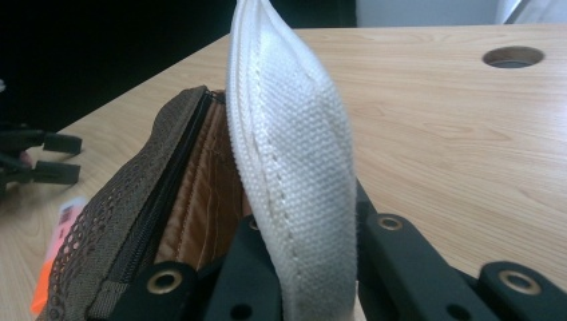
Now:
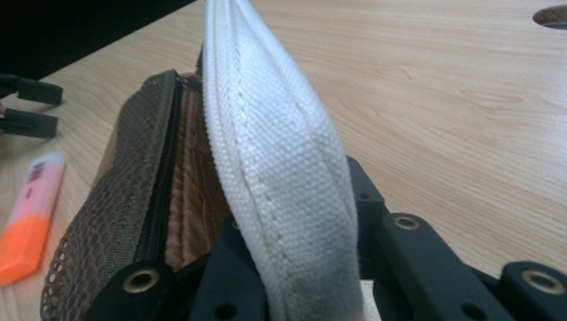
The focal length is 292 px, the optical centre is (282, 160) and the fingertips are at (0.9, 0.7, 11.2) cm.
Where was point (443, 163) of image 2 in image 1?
[410, 187]
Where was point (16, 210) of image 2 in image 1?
[51, 249]
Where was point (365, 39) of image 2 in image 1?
[345, 82]
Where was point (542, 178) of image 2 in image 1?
[487, 194]
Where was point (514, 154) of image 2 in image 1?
[466, 176]
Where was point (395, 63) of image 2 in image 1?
[370, 102]
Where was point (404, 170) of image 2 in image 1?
[379, 194]
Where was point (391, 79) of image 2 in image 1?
[367, 117]
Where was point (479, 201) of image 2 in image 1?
[438, 216]
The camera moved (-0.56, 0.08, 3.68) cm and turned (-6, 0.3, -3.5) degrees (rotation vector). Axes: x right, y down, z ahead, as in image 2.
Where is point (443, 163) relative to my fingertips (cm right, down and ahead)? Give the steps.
Same point in image 1: (410, 187)
Lens distortion: small
With the camera's turn undone = (410, 187) rotated by (6, -0.3, 3.5) degrees = (407, 164)
Parallax in x = 407 − 443 = -36 px
Pixels from centre = 407 − 282 = 125 px
Depth = (focal length × move right − pixels from centre × move ahead) ÷ parallax = (292 × (-0.56) − 125 × 3.68) ÷ (-36) = (-163.52 − 460) ÷ (-36) = -623.52 ÷ (-36) = 17.3 cm
Right of the camera = (x − centre x) × depth ÷ focal length = (443 − 282) × 17.3 ÷ 292 = 9.5 cm
Down from the camera = (y − centre y) × depth ÷ focal length = (163 − 160) × 17.3 ÷ 292 = 0.2 cm
Offset = (right, down, depth) − fingertips = (9.5, 0.2, 17.3) − (0.9, 0.7, 11.2) = (8.6, -0.5, 6.1) cm
Is that point where the fingertips would close? no
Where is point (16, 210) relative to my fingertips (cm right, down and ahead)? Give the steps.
Same point in image 1: (51, 249)
Lens distortion: small
With the camera's turn undone = (51, 249) rotated by (6, -0.3, 3.5) degrees = (50, 203)
Parallax in x = 50 − 16 = 34 px
Pixels from centre = 50 − 282 = -232 px
Depth = (focal length × move right − pixels from centre × move ahead) ÷ parallax = (292 × (-0.56) − (-232) × 3.68) ÷ 34 = (-163.52 − (-853.76)) ÷ 34 = 690.24 ÷ 34 = 20.3 cm
Right of the camera ≈ -18.7 cm
Down from the camera ≈ 3.6 cm
Offset = (right, down, depth) − fingertips = (-18.7, 3.6, 20.3) − (0.9, 0.7, 11.2) = (-19.6, 2.9, 9.1) cm
Is that point where the fingertips would close? no
